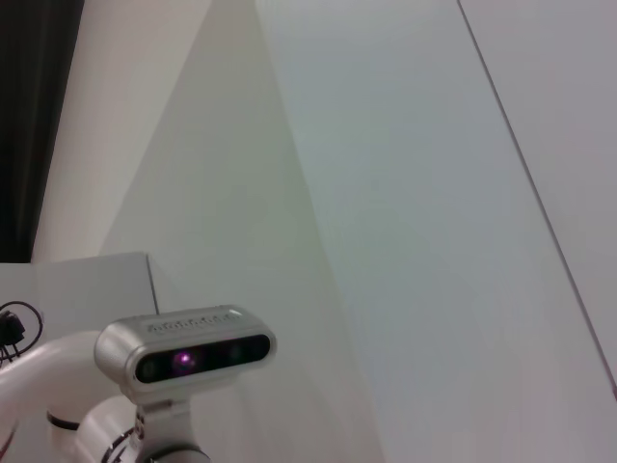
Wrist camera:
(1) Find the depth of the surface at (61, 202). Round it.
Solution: 3.7 meters
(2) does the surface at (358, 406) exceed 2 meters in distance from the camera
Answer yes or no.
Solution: no
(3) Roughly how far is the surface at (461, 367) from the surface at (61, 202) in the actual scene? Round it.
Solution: 3.5 meters
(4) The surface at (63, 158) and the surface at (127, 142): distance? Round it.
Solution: 1.6 meters
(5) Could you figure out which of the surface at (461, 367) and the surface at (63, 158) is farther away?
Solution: the surface at (63, 158)
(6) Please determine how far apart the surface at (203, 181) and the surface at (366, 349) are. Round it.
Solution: 0.9 meters
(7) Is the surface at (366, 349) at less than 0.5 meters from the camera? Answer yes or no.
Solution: no
